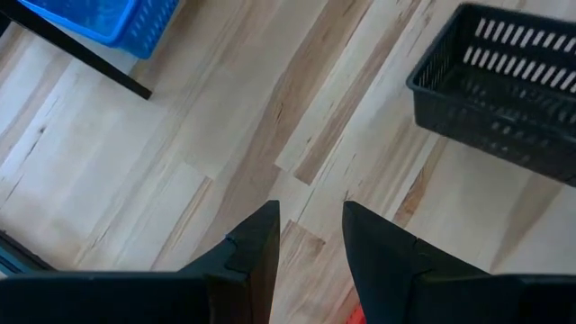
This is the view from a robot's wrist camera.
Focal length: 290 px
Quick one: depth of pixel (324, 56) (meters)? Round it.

The depth is 0.32m.

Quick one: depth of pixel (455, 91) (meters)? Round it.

Around 0.30m.

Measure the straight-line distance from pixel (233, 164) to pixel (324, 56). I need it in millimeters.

I get 155mm.

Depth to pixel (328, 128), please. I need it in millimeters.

Approximately 312mm.

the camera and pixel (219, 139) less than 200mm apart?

no

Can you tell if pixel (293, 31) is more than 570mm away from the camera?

no

